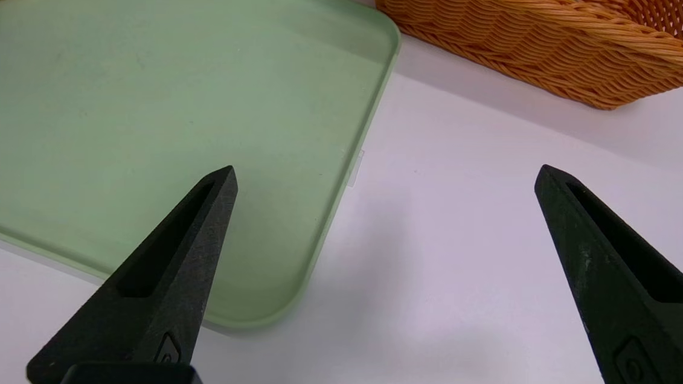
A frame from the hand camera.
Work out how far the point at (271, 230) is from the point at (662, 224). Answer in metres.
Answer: 0.281 m
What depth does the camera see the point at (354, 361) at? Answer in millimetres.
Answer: 212 mm
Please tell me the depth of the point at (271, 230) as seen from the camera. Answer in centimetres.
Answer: 24.0 cm
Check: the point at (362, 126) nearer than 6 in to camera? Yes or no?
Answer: No
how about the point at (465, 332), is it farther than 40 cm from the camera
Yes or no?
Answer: No
